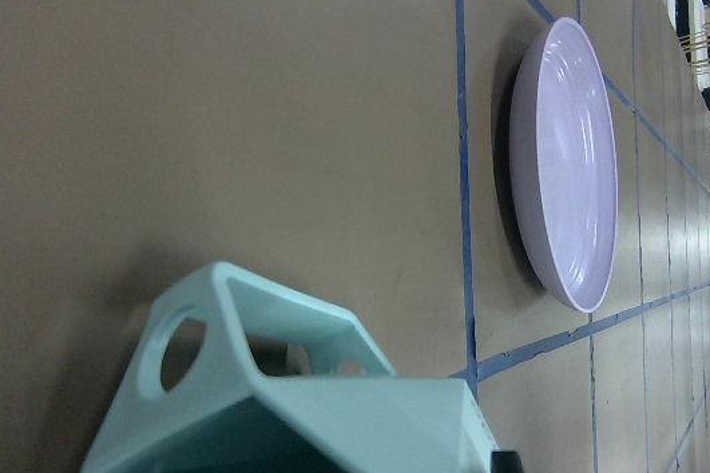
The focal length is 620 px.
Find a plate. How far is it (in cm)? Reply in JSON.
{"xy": [560, 123], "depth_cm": 45.3}
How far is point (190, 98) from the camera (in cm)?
17.0
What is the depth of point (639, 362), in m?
0.725
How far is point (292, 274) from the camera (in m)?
0.204
